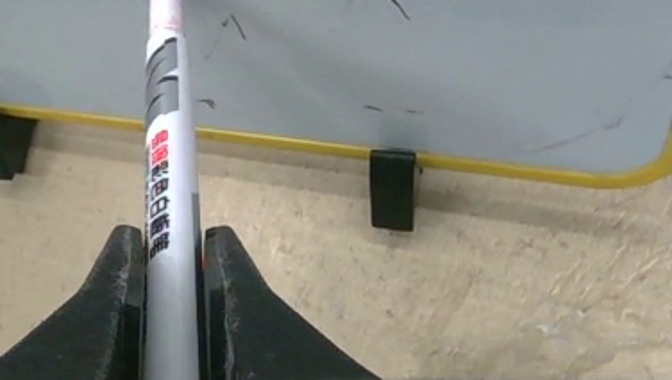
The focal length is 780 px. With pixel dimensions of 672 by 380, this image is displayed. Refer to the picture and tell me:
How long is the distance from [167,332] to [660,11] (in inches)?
4.81

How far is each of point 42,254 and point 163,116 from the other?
0.15 meters

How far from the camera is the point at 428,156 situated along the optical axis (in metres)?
0.23

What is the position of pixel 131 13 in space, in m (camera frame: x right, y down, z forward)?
(-0.057, -0.050, 0.211)

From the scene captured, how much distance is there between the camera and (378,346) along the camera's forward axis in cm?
25.4

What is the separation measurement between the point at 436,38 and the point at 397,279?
91 mm

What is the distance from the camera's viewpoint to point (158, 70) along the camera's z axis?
165 mm

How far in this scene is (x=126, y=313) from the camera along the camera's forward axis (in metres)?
0.10

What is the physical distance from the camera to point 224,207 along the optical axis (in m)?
0.27

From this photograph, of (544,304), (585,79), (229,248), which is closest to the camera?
(229,248)

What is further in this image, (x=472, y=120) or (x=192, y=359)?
(x=472, y=120)

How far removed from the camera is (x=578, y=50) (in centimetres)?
18.6

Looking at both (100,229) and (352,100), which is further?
(100,229)

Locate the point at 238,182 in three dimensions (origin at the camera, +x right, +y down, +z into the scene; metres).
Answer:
(-0.035, -0.002, 0.273)

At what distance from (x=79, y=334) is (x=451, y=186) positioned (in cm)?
17.8

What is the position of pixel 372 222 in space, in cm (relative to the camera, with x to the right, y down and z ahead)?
(1.0, 1.0, 24.9)

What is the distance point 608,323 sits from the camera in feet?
0.80

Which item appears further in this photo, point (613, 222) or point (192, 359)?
point (613, 222)

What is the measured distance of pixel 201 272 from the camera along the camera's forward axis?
0.13 metres

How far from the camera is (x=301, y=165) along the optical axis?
0.27 m

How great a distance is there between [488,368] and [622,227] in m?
0.06

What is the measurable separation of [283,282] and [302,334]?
0.16 meters

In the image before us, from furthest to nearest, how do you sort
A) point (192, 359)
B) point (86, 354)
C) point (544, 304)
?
point (544, 304) → point (192, 359) → point (86, 354)
